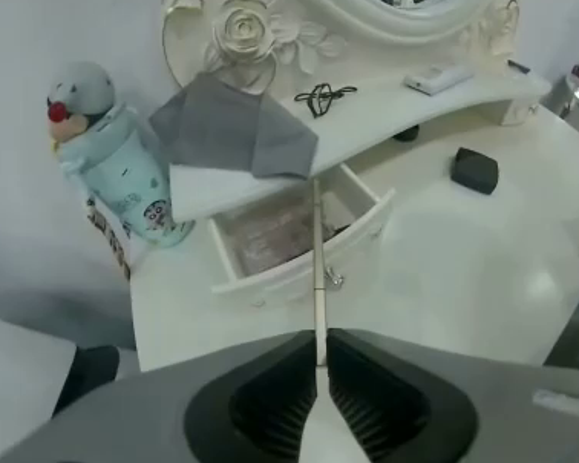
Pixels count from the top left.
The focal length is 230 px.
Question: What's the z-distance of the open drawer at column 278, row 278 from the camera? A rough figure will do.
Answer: 0.18 metres

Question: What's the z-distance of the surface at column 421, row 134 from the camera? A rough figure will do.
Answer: 0.35 metres

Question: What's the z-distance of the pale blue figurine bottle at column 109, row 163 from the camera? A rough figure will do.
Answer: 0.18 metres

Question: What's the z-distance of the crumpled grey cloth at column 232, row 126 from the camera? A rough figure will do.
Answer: 0.21 metres

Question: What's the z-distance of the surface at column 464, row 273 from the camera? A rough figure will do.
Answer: 0.21 metres

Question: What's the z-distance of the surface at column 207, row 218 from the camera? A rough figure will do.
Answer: 0.21 metres

